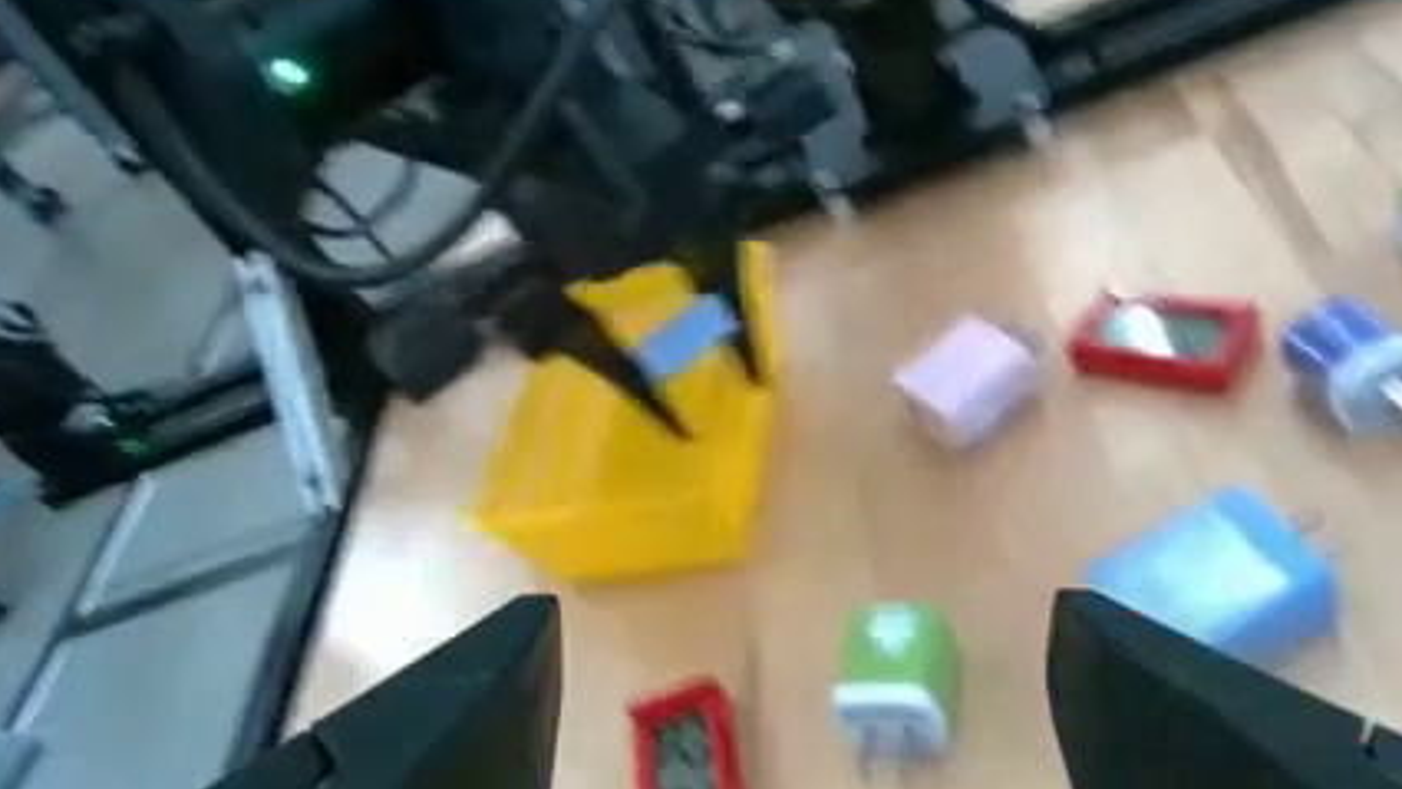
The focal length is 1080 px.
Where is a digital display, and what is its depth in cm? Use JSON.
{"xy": [1149, 331], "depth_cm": 41.1}
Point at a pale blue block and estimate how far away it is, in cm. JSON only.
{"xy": [1222, 576], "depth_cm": 31.3}
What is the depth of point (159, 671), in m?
2.088
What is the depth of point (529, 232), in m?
0.347
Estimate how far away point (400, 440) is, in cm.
62.0
